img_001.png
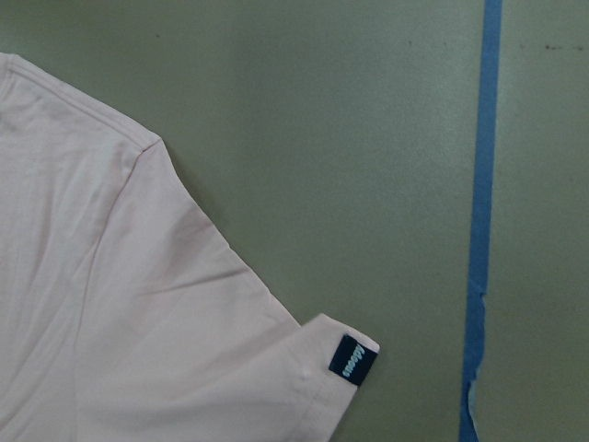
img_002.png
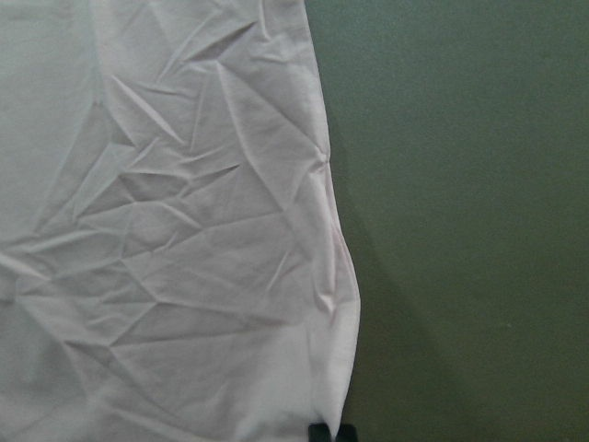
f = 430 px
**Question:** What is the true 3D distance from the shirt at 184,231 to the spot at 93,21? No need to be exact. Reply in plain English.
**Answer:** roughly 13 cm

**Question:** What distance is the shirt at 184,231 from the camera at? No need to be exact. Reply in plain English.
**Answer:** 21 cm, roughly.

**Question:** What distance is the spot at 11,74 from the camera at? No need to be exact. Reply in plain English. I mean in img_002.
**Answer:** Looks like 23 cm.

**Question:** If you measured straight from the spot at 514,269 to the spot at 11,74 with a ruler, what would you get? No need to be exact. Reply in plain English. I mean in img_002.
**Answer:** Around 28 cm.

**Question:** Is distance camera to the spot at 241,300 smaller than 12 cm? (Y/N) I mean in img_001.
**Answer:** N.

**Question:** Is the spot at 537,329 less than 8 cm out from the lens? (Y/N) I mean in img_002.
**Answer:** N.

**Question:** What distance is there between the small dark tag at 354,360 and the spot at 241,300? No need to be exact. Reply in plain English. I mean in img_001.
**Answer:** It comes to 7 cm.

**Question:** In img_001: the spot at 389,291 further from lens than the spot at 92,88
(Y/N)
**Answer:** N.

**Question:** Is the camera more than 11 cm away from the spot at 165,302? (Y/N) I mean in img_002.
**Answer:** Y.

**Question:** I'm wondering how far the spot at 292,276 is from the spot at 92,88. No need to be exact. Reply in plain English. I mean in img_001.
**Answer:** Close to 19 cm.

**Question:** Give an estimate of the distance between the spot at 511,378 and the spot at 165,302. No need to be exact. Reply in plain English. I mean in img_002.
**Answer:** Just about 16 cm.

